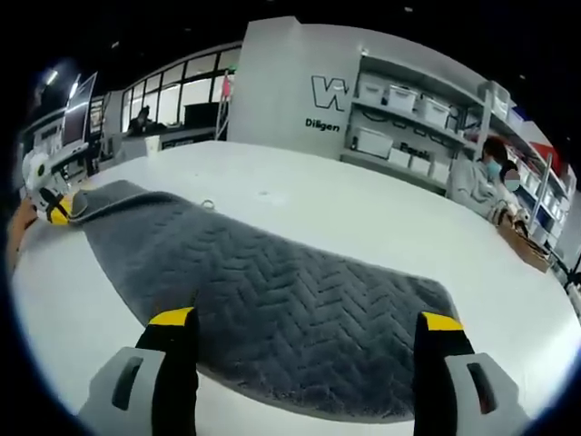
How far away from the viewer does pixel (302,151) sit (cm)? 249.6 cm
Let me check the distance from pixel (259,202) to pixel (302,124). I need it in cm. 238.1 cm
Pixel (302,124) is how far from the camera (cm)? 232.1 cm
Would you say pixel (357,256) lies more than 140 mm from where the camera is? Yes
